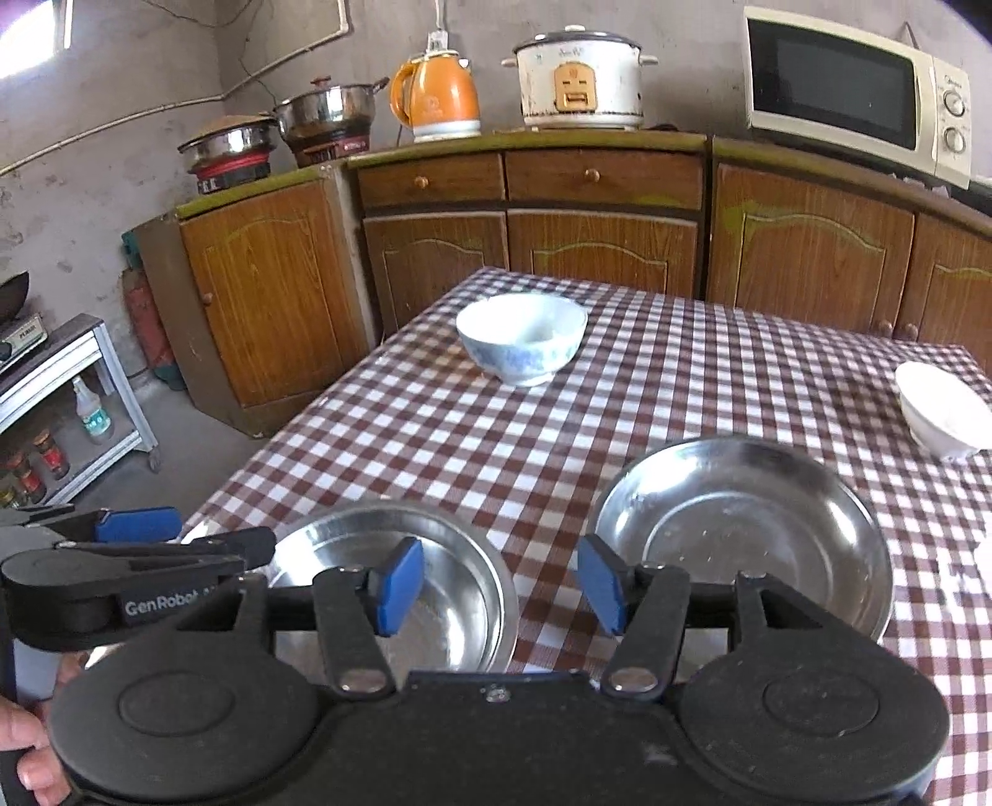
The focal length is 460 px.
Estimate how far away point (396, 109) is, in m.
0.907
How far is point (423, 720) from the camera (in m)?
0.049
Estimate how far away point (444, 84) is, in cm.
81.4
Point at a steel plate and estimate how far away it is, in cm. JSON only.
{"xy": [718, 508], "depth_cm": 30.9}
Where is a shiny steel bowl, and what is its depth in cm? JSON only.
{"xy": [235, 141], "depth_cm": 94.0}
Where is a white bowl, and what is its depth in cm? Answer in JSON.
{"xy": [549, 325], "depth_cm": 48.2}
